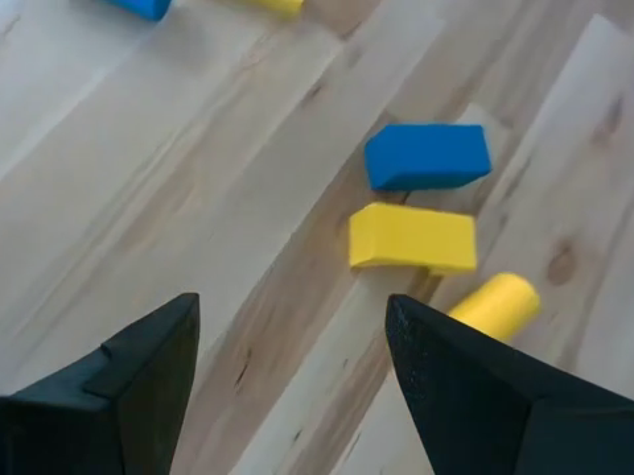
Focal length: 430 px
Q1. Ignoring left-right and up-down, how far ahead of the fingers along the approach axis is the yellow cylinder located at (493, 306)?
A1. Around 10.4 centimeters forward.

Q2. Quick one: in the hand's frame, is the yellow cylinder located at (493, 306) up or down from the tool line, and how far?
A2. It's 5.4 centimeters down in the gripper's frame.

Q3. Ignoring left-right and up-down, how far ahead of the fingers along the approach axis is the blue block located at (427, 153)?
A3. Around 13.6 centimeters forward.

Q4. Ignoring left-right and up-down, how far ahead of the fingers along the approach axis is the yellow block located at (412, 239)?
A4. Around 11.0 centimeters forward.

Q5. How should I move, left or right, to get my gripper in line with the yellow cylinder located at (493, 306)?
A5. Right for the yellow cylinder located at (493, 306).

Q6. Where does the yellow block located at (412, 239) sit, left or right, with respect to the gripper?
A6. Pretty sure it's right.

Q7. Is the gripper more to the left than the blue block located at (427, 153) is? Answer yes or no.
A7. Yes.

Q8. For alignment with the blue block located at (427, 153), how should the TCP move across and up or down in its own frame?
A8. Move 7.8 centimeters right and 2.1 centimeters up.

